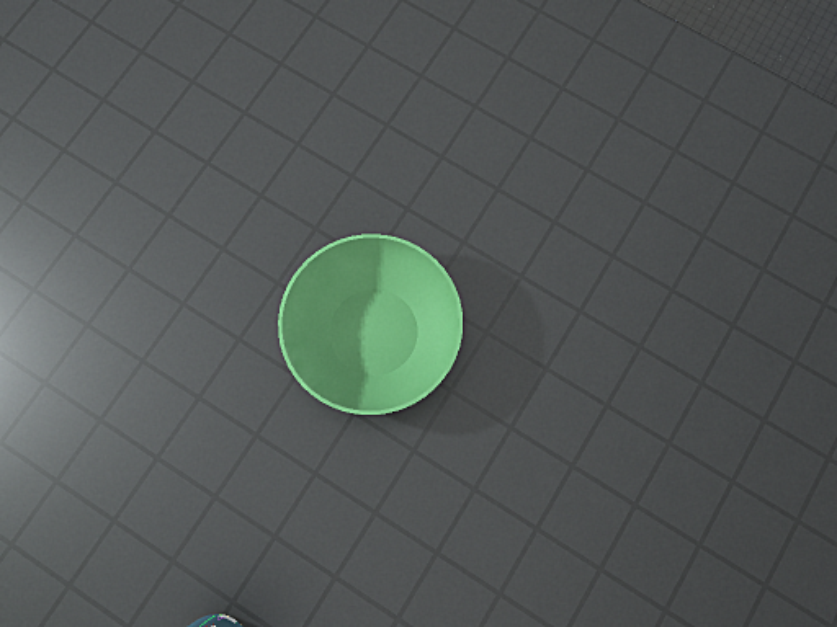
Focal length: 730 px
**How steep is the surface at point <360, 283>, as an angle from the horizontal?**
roughly 29°

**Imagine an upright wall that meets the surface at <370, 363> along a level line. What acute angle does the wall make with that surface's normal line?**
roughly 0°

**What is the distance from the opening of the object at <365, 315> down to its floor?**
roughly 3.9 cm

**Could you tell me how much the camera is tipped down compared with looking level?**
roughly 78°

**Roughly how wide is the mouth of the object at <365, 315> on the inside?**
roughly 13.2 cm

